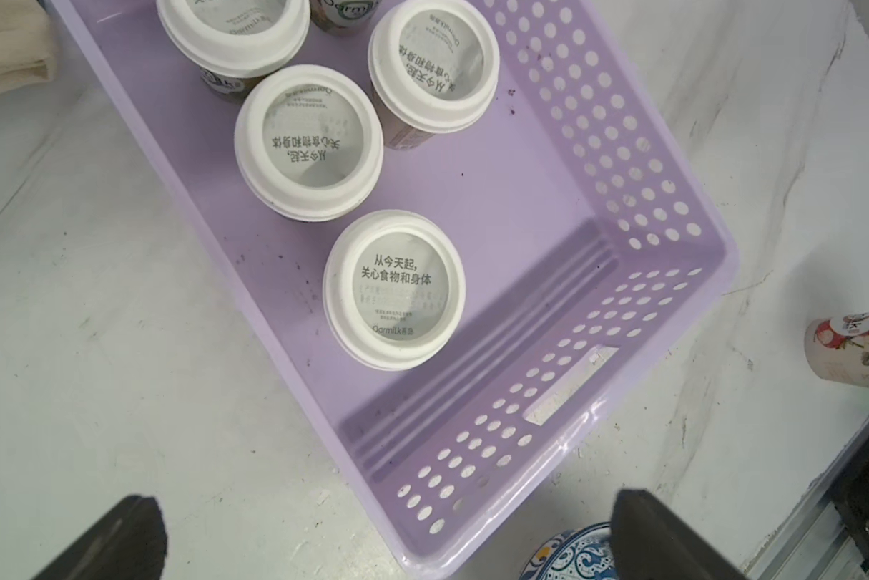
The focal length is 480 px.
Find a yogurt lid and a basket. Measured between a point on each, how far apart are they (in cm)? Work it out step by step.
Yogurt lid: at (308, 130), depth ≈ 22.6 cm
Basket: at (566, 198), depth ≈ 35.3 cm
Offset across the image ≈ 17.4 cm
Depth offset = 35.3 − 22.6 = 12.7 cm
Straight-line distance = √(offset across the image² + depth offset²) = √(17.4² + 12.7²) = 21.5 cm
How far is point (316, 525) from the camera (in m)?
0.275
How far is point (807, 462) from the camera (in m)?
0.386
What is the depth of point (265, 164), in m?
0.212
